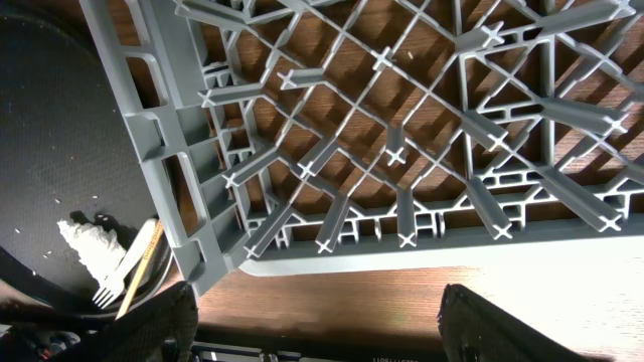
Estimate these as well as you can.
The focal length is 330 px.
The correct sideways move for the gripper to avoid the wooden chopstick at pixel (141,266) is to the right.
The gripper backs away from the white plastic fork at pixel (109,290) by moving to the right.
